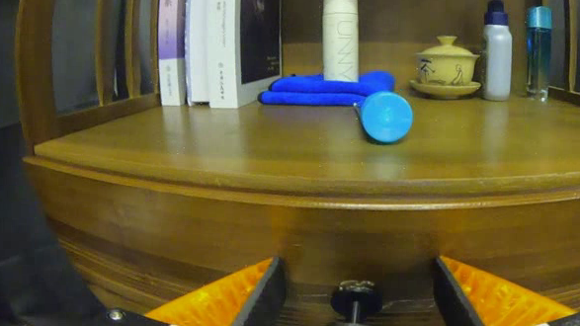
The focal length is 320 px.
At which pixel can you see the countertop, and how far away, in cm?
(272, 148), 19.2 cm

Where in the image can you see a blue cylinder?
(385, 116)

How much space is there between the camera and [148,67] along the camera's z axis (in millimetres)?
357

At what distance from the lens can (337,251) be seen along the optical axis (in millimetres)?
139

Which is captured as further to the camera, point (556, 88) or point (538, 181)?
point (556, 88)

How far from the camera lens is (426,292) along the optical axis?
13.7cm

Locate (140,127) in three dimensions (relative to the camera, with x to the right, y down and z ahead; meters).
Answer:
(-0.133, -0.031, 0.263)

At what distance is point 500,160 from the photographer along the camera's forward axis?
0.460 ft

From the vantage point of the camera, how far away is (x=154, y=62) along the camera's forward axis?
1.181 ft

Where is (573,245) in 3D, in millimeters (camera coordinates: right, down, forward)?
(136, 55, 111)

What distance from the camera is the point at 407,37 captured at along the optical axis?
1.333 feet

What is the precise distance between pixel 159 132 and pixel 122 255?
0.367 ft

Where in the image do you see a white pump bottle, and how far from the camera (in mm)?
(339, 23), 332 mm

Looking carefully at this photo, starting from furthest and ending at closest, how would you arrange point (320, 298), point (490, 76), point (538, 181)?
1. point (490, 76)
2. point (320, 298)
3. point (538, 181)

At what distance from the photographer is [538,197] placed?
113mm

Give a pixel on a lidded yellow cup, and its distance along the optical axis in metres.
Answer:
(447, 66), 0.306 metres

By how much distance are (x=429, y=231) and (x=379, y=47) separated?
1.241 feet

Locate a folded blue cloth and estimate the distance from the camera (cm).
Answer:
(324, 89), 32.9 cm

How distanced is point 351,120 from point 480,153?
0.119 meters

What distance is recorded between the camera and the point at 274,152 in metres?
0.183

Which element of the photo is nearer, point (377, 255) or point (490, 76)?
point (377, 255)

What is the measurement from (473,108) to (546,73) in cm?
15.7
